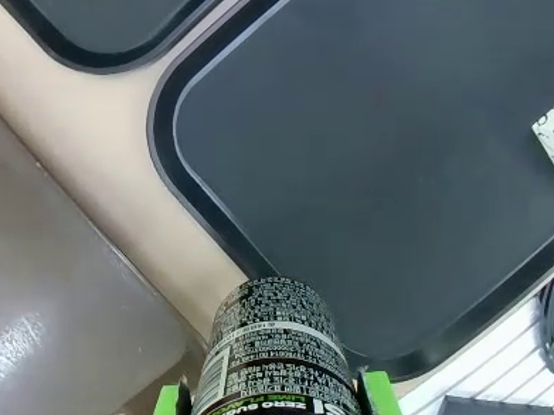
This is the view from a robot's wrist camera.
[request] Compute the depth of the point at (80, 156) in camera coordinates. Tell me briefly.
[reply] The depth at the point at (80, 156) is 32.4 cm.
[request] depth from camera for the point at (281, 123)
Use a full sentence.
[reply] The camera sees the point at (281, 123) at a depth of 31.6 cm.
[request] What depth does the camera see the point at (255, 162) at? Use a full sentence.
[reply] In this image, the depth of the point at (255, 162) is roughly 32.2 cm.
[request] What's the as-the-crow-flies distance from the point at (255, 162) to the point at (398, 235)? Use a full sentence.
[reply] Between the point at (255, 162) and the point at (398, 235), the distance is 10.4 cm.
[request] Tell me the distance between the camera and the point at (132, 211). Use a full sentence.
[reply] From where the picture was taken, the point at (132, 211) is about 33.1 cm away.
[request] The point at (398, 235) is how far from the camera? Tell me briefly.
[reply] The point at (398, 235) sits 33.0 cm from the camera.
